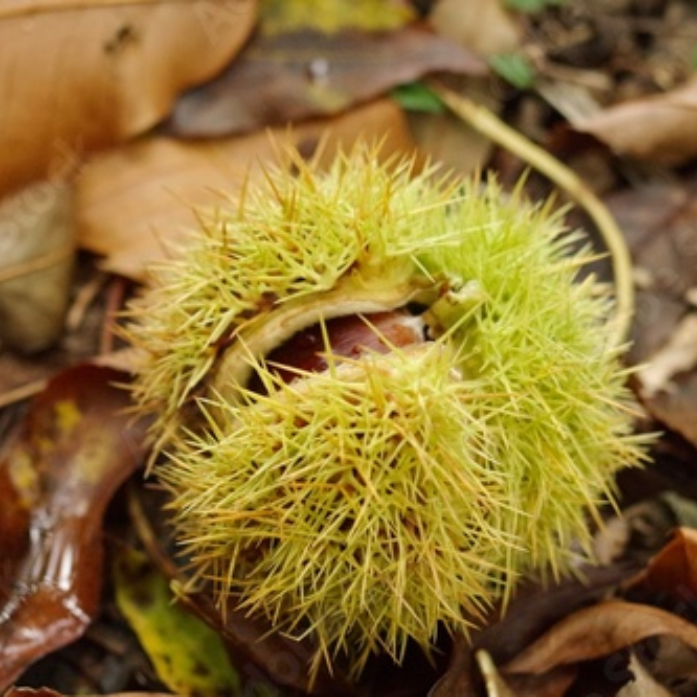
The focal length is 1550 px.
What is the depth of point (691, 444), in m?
0.217
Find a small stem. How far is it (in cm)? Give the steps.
Pixel: (564, 183)
Endpoints: (444, 86), (635, 304)
Size in the image = √((635 − 444)² + (304 − 86)²) = 290 px
Actual size ≈ 4.5 cm
Depth = focal length × actual size / size in the image = 1550 × 4.5 / 290 = 24.1 cm
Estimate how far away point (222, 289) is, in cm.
18.6
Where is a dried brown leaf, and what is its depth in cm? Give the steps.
Pixel: (193, 181)
Endpoints: (80, 222), (398, 109)
Size in the image = √((398 − 80)² + (222 − 109)²) = 337 px
Actual size ≈ 5.1 cm
Depth = focal length × actual size / size in the image = 1550 × 5.1 / 337 = 23.5 cm
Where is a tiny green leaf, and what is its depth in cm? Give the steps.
Pixel: (170, 631)
Endpoints: (116, 557), (220, 693)
Size in the image = √((220 − 116)² + (693 − 557)²) = 171 px
Actual size ≈ 2.2 cm
Depth = focal length × actual size / size in the image = 1550 × 2.2 / 171 = 19.9 cm
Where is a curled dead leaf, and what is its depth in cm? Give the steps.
Pixel: (312, 80)
Endpoints: (170, 118), (467, 51)
Size in the image = √((467 − 170)² + (118 − 51)²) = 304 px
Actual size ≈ 4.7 cm
Depth = focal length × actual size / size in the image = 1550 × 4.7 / 304 = 24.0 cm
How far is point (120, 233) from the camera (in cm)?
23.0
